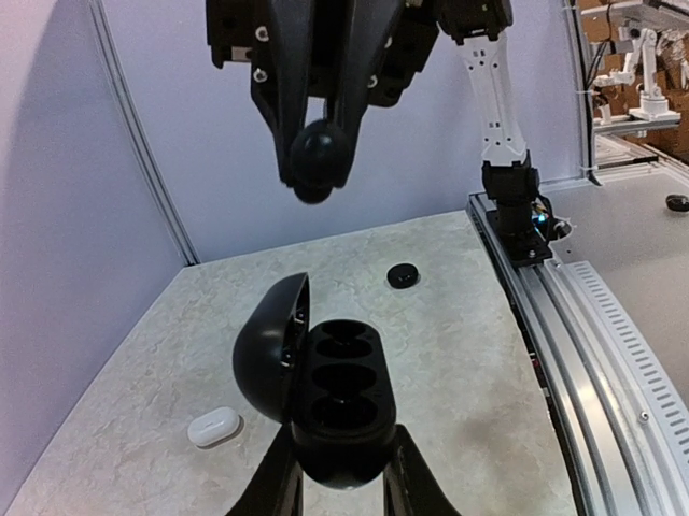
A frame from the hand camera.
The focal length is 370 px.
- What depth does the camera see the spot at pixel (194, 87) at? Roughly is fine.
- 738 mm
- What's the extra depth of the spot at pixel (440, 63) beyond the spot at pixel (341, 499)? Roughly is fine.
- 371 mm
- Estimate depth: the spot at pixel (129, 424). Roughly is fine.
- 426 mm
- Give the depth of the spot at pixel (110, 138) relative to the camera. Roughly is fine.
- 712 mm
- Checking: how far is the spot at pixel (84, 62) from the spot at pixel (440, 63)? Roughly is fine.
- 801 mm
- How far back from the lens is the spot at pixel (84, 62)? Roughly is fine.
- 627 mm
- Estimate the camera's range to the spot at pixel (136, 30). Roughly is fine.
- 677 mm
